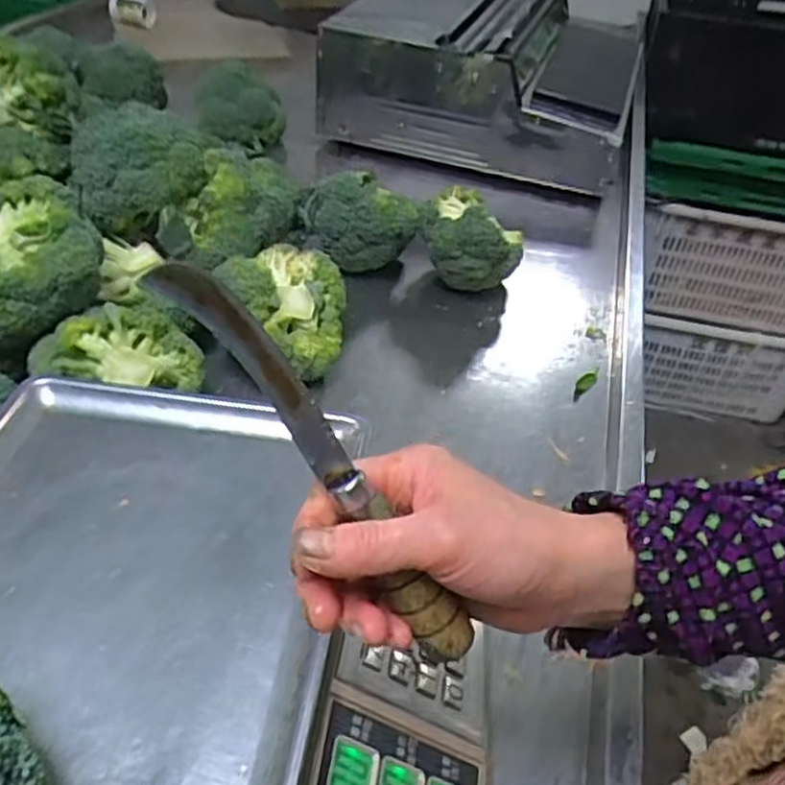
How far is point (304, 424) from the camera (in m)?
0.29
